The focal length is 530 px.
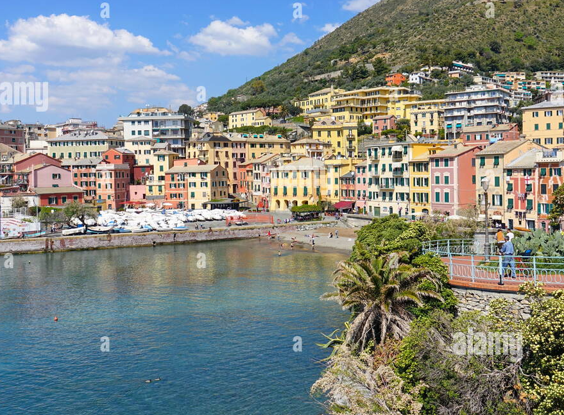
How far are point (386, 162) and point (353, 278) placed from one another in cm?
5071

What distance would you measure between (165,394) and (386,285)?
10.2 metres

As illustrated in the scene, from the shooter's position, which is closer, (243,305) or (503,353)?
(503,353)

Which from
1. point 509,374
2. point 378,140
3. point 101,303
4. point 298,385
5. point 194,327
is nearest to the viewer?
point 509,374

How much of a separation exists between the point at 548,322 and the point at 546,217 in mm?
34329

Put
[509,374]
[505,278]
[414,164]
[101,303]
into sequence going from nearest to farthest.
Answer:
[509,374] → [505,278] → [101,303] → [414,164]

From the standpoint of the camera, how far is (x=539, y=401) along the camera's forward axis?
12303mm

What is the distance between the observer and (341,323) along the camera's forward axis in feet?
97.8

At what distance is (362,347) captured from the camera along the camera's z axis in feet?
62.7

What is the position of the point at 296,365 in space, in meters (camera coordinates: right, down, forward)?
(0.66, 7.19, 24.03)

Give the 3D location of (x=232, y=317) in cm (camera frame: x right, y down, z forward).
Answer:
(-305, 685, 3286)

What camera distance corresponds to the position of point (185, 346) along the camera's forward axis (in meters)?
27.8

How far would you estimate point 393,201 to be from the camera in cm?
6770

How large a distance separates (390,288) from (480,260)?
352 centimetres

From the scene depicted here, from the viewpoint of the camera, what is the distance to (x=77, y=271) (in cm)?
5247

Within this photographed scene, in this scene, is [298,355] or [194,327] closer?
[298,355]

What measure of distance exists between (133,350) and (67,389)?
485 cm

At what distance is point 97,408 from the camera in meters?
20.8

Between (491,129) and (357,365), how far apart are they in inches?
2815

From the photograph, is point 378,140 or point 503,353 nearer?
point 503,353

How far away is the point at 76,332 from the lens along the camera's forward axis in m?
31.2

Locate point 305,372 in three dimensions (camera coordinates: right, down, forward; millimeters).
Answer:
(1050, 7240, 23051)

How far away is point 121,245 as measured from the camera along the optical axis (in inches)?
2706
